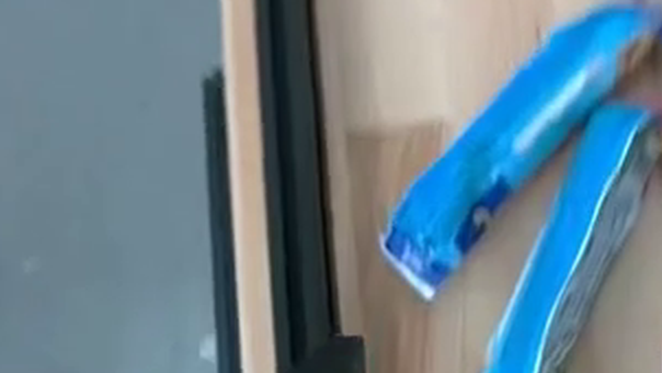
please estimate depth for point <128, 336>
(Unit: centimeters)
The depth is 129.2 cm.
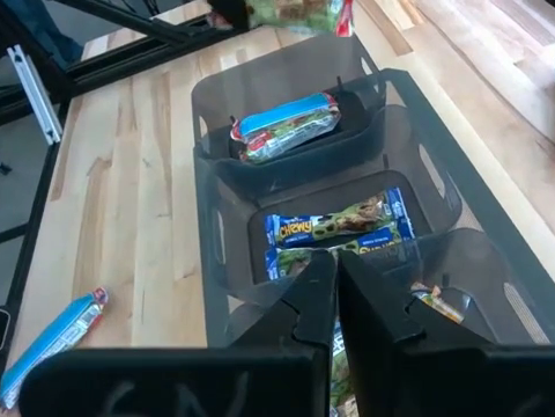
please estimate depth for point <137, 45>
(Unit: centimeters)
The depth is 67.8 cm.
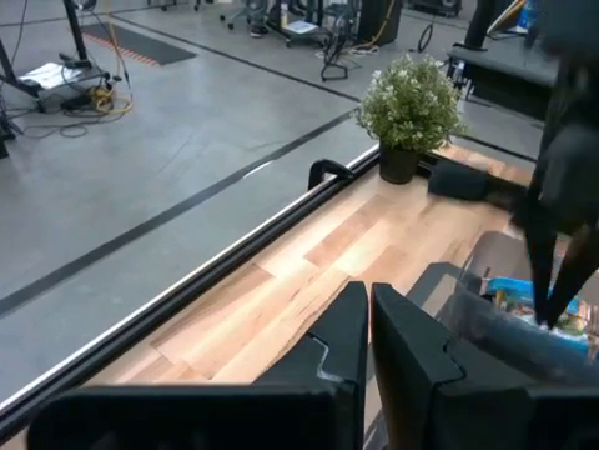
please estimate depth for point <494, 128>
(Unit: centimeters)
The depth is 299.7 cm.
